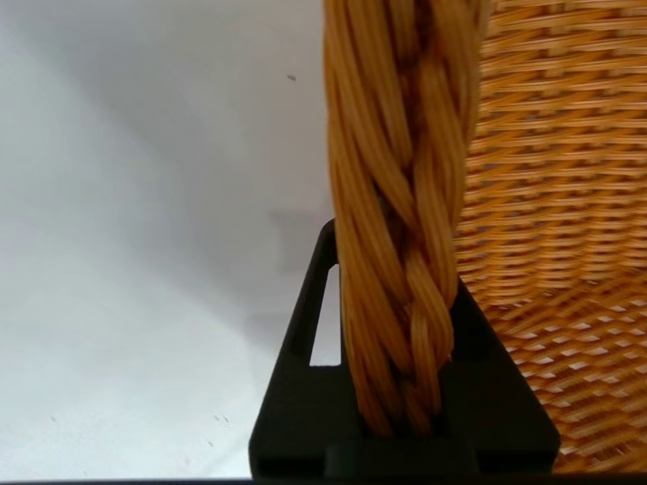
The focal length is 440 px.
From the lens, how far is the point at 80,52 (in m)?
0.124

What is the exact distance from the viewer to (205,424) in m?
0.210

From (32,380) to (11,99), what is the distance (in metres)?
0.111

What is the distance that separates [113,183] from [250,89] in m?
0.054

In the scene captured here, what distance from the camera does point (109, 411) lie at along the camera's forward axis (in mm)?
192

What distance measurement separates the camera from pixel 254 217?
161 mm

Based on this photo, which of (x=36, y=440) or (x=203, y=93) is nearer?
(x=203, y=93)

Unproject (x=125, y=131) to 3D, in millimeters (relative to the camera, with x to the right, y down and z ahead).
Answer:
(-61, -34, 137)

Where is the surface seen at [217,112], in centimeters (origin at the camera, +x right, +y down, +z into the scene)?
(-3.3, -4.1, 14.0)

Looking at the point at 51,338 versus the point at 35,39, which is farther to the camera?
the point at 51,338

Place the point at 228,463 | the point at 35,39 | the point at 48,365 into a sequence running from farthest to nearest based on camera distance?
the point at 228,463 → the point at 48,365 → the point at 35,39

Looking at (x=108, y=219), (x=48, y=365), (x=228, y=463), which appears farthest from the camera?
(x=228, y=463)

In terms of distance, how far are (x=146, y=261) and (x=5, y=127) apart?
58 mm

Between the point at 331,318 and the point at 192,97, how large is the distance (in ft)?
0.343

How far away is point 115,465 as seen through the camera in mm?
211

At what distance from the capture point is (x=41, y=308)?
16.1cm

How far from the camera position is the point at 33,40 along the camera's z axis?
12.0cm

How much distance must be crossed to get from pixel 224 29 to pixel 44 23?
0.152 feet

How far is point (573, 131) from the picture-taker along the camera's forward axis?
0.135 meters

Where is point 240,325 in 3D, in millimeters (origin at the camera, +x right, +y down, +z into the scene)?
(-35, 35, 184)

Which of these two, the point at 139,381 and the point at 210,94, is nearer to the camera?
the point at 210,94

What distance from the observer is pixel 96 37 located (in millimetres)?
123

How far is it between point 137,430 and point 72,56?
0.159 metres
